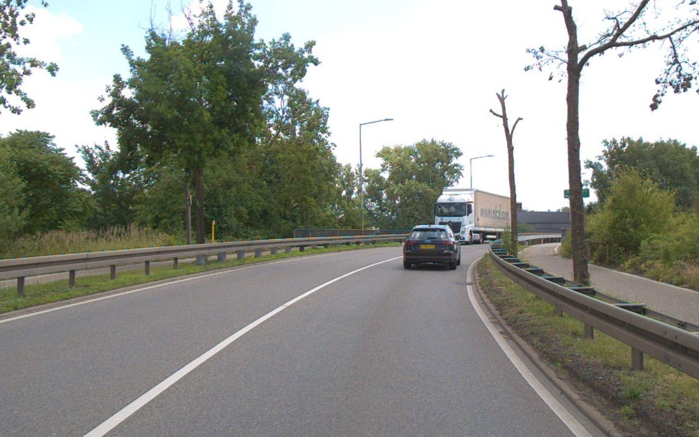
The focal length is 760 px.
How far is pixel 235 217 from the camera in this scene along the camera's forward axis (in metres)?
38.0

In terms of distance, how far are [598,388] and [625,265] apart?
1509cm

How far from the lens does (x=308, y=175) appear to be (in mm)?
45883

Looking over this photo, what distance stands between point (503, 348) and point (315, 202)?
122 ft

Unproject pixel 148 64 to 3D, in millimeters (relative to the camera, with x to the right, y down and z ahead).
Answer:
(-6106, -4459, 23200)

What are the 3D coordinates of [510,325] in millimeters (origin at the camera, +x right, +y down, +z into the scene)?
(2415, 1533, 11288)

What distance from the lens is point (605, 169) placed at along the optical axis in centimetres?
2310

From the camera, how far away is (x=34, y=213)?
32.3 m

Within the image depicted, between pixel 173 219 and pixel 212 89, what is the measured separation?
46.9ft

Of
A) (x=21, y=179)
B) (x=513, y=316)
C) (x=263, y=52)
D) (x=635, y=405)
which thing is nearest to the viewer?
(x=635, y=405)

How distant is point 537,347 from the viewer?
9249 millimetres

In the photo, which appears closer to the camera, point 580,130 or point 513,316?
point 513,316

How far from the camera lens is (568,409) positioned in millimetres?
6378

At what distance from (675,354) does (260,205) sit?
115 feet

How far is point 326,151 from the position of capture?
47.5 metres

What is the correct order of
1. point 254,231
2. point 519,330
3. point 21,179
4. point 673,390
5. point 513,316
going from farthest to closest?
point 254,231 > point 21,179 > point 513,316 > point 519,330 > point 673,390

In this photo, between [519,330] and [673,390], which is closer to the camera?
[673,390]

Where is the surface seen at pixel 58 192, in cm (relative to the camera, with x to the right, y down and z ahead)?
(-1300, -109, 3428)

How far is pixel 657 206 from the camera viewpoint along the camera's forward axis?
21324 mm

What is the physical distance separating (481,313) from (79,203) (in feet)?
80.0

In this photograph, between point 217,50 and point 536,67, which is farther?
point 217,50

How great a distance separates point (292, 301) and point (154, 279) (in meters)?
4.98

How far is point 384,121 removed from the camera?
5540 centimetres
